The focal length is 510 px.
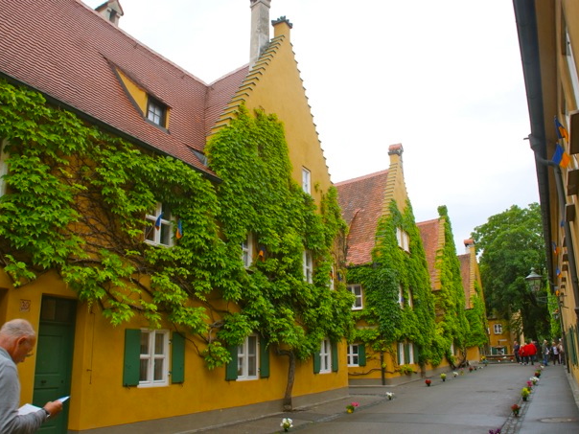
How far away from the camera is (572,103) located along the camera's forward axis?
684cm

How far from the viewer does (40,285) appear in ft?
30.7

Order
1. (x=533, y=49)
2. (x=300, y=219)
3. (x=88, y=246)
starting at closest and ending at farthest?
(x=533, y=49) < (x=88, y=246) < (x=300, y=219)

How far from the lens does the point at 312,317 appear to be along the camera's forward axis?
56.1 feet

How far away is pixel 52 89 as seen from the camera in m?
10.6

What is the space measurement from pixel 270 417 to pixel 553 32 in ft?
39.7

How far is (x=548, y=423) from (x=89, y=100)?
43.8ft

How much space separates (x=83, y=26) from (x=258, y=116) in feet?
19.6

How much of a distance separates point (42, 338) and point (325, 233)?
38.5 feet

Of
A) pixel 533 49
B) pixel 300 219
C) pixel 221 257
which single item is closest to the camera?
pixel 533 49

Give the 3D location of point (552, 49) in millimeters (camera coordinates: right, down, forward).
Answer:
(3914, -2496, 7685)

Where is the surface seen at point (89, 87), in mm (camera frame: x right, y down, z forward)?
(-4915, -3182, 12570)

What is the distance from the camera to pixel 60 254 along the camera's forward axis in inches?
363

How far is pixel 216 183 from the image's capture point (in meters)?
14.0

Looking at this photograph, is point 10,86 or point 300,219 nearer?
point 10,86

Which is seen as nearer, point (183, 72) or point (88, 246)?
point (88, 246)

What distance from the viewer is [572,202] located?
33.5ft

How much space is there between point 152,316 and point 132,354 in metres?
0.88

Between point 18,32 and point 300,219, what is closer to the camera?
point 18,32

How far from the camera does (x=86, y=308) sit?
10127 mm

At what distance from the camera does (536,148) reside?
10039mm

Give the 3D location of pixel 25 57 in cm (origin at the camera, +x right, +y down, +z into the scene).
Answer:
(-579, -351, 1119)

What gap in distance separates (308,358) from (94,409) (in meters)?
9.33
